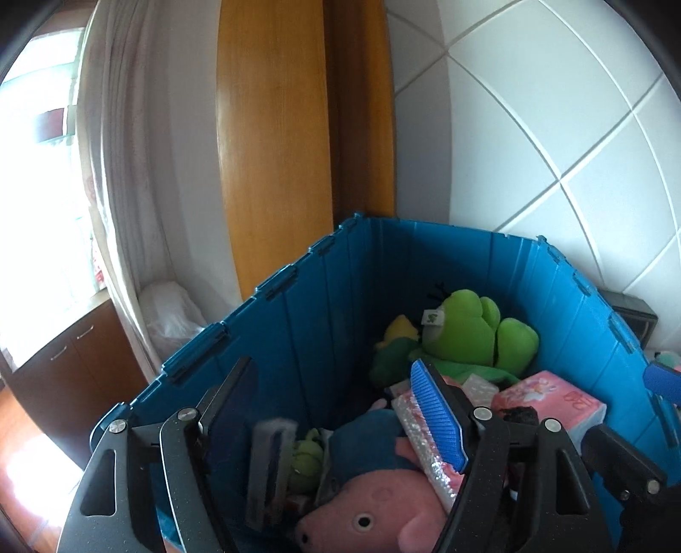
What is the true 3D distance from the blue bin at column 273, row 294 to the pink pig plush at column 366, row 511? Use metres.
0.207 metres or so.
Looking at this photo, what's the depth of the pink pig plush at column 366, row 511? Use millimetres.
Roughly 131 millimetres from the viewpoint.
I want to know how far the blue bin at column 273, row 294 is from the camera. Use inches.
About 9.9 inches from the camera.
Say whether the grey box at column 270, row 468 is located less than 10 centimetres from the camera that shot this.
No.
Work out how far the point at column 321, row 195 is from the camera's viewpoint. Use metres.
Roughly 0.527 metres.
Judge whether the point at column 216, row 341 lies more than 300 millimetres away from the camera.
No.
